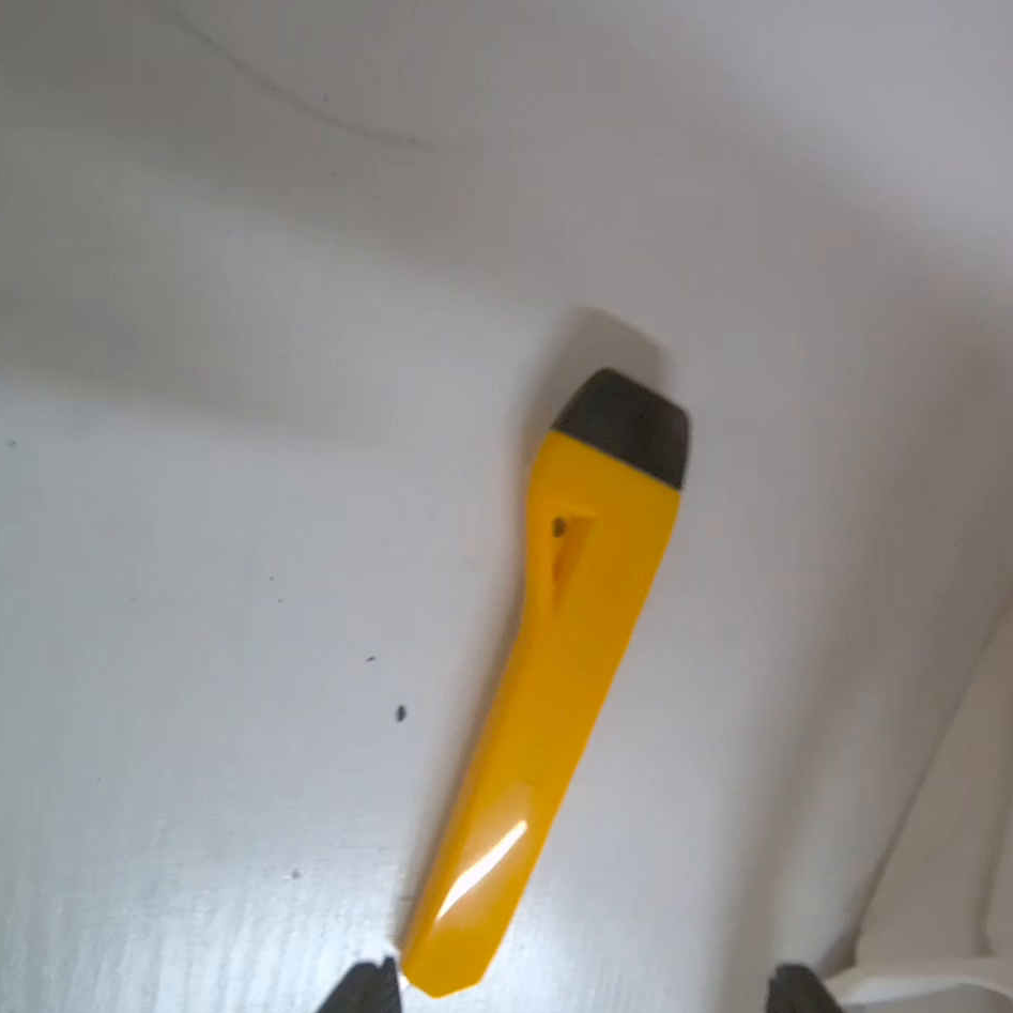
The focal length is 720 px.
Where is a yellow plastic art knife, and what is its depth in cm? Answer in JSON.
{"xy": [611, 461], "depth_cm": 16.7}
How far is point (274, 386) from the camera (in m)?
0.149
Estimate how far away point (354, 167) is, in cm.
14.8
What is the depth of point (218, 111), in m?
0.136
